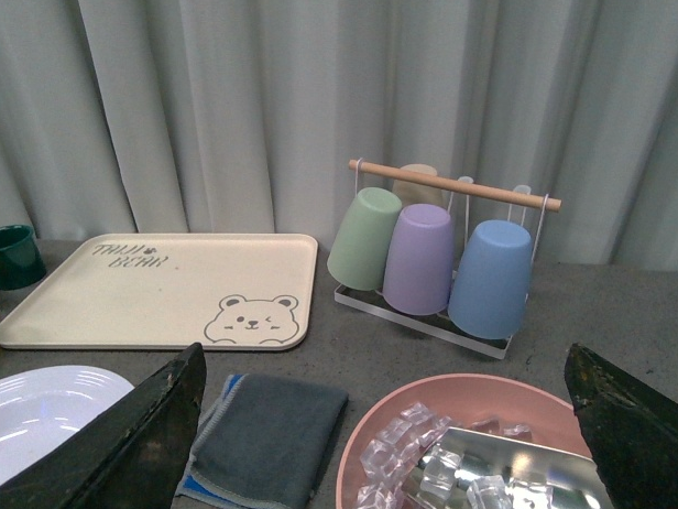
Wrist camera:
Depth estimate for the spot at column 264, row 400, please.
The camera depth at the spot at column 264, row 400 is 16.8 inches.

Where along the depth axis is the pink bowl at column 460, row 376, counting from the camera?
From the lens, the pink bowl at column 460, row 376 is about 13.4 inches away.

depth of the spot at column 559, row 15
The spot at column 559, row 15 sits 20.7 inches from the camera.

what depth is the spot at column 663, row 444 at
The spot at column 663, row 444 appears at a camera distance of 2.9 inches.

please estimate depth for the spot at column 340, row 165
From where the picture was taken, the spot at column 340, row 165 is about 24.8 inches away.

